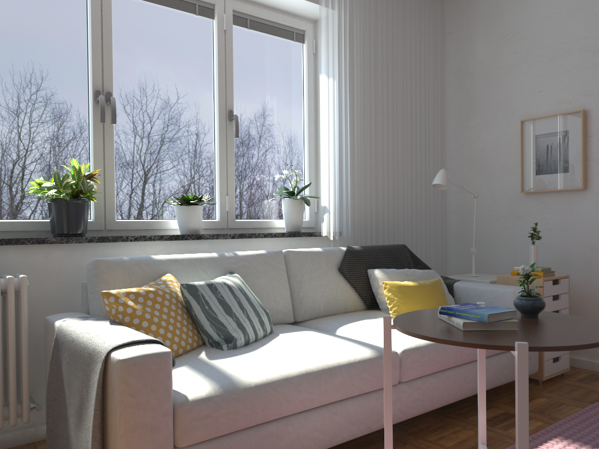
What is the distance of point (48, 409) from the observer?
6.42 ft

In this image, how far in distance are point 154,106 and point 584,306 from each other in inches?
120

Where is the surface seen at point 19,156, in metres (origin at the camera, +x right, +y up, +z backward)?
(-1.39, 0.38, -2.58)

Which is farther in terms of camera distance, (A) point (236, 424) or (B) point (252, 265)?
(B) point (252, 265)

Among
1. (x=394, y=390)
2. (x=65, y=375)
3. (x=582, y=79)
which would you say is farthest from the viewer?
(x=582, y=79)

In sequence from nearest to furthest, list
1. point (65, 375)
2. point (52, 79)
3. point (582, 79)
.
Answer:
1. point (65, 375)
2. point (52, 79)
3. point (582, 79)

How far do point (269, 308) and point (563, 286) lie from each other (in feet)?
6.24

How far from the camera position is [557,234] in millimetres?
3595

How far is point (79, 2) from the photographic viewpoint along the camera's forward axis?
275cm

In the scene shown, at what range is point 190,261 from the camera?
2508 mm

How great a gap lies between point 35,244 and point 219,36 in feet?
5.53

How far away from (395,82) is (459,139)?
79 cm

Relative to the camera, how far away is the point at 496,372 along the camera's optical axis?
2713mm

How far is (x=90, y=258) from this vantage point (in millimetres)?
2542

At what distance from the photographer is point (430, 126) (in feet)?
13.4

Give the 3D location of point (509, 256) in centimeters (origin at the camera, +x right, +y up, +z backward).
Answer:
(157, -17, -388)

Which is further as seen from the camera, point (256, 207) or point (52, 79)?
point (256, 207)

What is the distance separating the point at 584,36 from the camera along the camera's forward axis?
3436 millimetres

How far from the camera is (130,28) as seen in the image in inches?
115

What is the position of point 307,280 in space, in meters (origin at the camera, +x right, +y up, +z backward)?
(0.05, -0.26, -2.90)

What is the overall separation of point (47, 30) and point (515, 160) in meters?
3.15

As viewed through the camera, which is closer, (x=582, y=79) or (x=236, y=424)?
(x=236, y=424)

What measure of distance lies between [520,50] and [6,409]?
12.7ft
